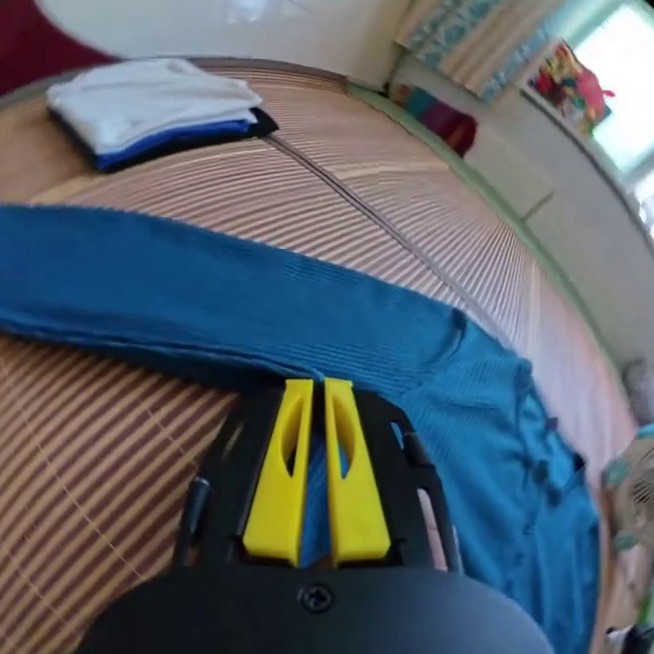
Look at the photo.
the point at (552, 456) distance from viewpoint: 12 inches
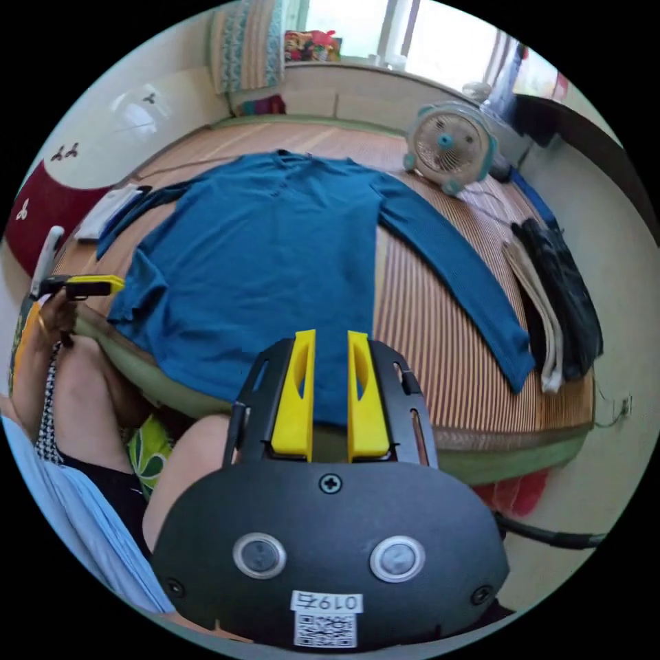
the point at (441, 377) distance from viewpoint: 10 inches
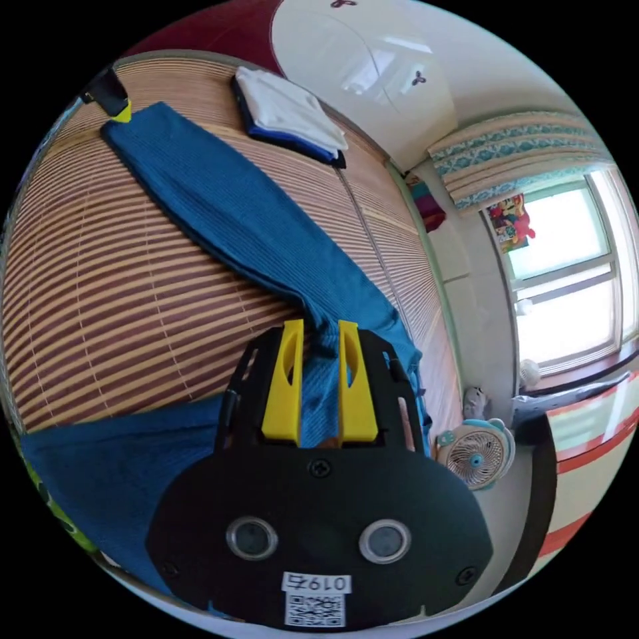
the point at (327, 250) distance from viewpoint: 11 inches
